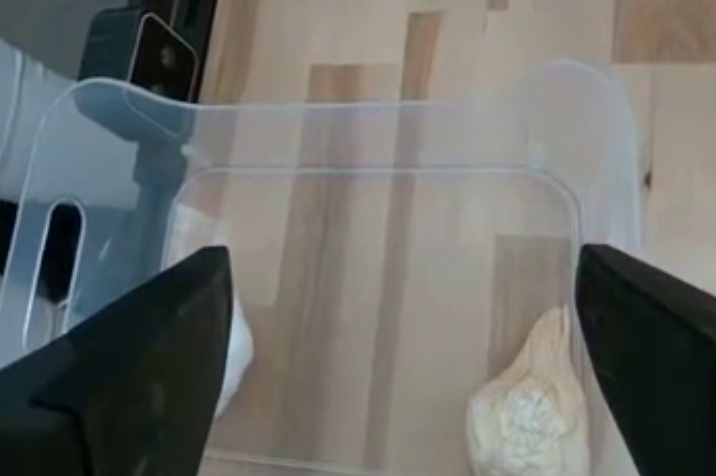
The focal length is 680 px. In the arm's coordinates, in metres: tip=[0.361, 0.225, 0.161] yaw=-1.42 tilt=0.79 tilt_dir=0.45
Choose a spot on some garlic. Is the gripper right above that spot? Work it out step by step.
Garlic: pixel (526, 410)
Going straight down, the gripper lands at: (496, 371)
Offset right in the image ≈ 0.011 m
Offset up in the image ≈ -0.015 m
Image right, in the arm's axes = (cos(yaw), sin(yaw)) = (cos(-1.42), sin(-1.42)) = (0.150, -0.989)
Image up, in the arm's axes = (-sin(yaw), cos(yaw)) = (0.989, 0.150)
Move = offset right × image right + offset up × image up = 0.011 × (0.150, -0.989) + (-0.015) × (0.989, 0.150) = (-0.013, -0.013) m
New position = tip + move = (0.361, 0.225) + (-0.013, -0.013) = (0.348, 0.212) m
Distance to move = √((-0.013)² + (-0.013)²) = 0.018 m
Lined up (within 0.02 m)? 0.018 < 0.02, so yes
